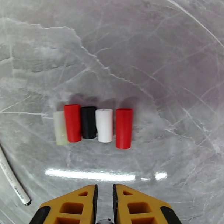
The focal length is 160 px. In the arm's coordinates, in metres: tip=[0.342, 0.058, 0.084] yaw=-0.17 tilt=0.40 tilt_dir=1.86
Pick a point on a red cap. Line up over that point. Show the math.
Red cap: pixel (72, 122)
Spot straight below the gripper: (119, 149)
Offset right in the picture ≈ -0.046 m
Offset up in the picture ≈ 0.032 m
Picture right, in the arm's axes = (cos(yaw), sin(yaw)) = (cos(-0.17), sin(-0.17)) = (0.986, -0.169)
Picture up, in the arm's axes = (-sin(yaw), cos(yaw)) = (0.169, 0.986)
Move = offset right × picture right + offset up × picture up = -0.046 × (0.986, -0.169) + 0.032 × (0.169, 0.986) = (-0.040, 0.039) m
Target = tip + move = (0.342, 0.058) + (-0.040, 0.039) = (0.302, 0.097) m
Distance to move = √((-0.040)² + 0.039²) = 0.056 m
Lined up before the move (within 0.02 m)? 0.056 ≥ 0.02, so no
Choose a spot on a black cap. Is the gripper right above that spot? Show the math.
Black cap: pixel (88, 122)
Spot straight below the gripper: (119, 149)
Offset right in the picture ≈ -0.029 m
Offset up in the picture ≈ 0.032 m
Picture right, in the arm's axes = (cos(yaw), sin(yaw)) = (cos(-0.17), sin(-0.17)) = (0.986, -0.169)
Picture up, in the arm's axes = (-sin(yaw), cos(yaw)) = (0.169, 0.986)
Move = offset right × picture right + offset up × picture up = -0.029 × (0.986, -0.169) + 0.032 × (0.169, 0.986) = (-0.023, 0.036) m
Target = tip + move = (0.342, 0.058) + (-0.023, 0.036) = (0.319, 0.094) m
Distance to move = √((-0.023)² + 0.036²) = 0.043 m
Lined up (within 0.02 m)? 0.043 ≥ 0.02, so no
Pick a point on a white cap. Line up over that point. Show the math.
White cap: pixel (104, 125)
Spot straight below the gripper: (119, 149)
Offset right in the picture ≈ -0.013 m
Offset up in the picture ≈ 0.030 m
Picture right, in the arm's axes = (cos(yaw), sin(yaw)) = (cos(-0.17), sin(-0.17)) = (0.986, -0.169)
Picture up, in the arm's axes = (-sin(yaw), cos(yaw)) = (0.169, 0.986)
Move = offset right × picture right + offset up × picture up = -0.013 × (0.986, -0.169) + 0.030 × (0.169, 0.986) = (-0.008, 0.032) m
Target = tip + move = (0.342, 0.058) + (-0.008, 0.032) = (0.334, 0.090) m
Distance to move = √((-0.008)² + 0.032²) = 0.033 m
Lined up before the move (within 0.02 m)? 0.033 ≥ 0.02, so no
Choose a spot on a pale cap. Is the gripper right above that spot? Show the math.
Pale cap: pixel (60, 128)
Spot straight below the gripper: (119, 149)
Offset right in the picture ≈ -0.062 m
Offset up in the picture ≈ 0.024 m
Picture right, in the arm's axes = (cos(yaw), sin(yaw)) = (cos(-0.17), sin(-0.17)) = (0.986, -0.169)
Picture up, in the arm's axes = (-sin(yaw), cos(yaw)) = (0.169, 0.986)
Move = offset right × picture right + offset up × picture up = -0.062 × (0.986, -0.169) + 0.024 × (0.169, 0.986) = (-0.057, 0.034) m
Target = tip + move = (0.342, 0.058) + (-0.057, 0.034) = (0.285, 0.092) m
Distance to move = √((-0.057)² + 0.034²) = 0.066 m
Lined up (within 0.02 m)? 0.066 ≥ 0.02, so no
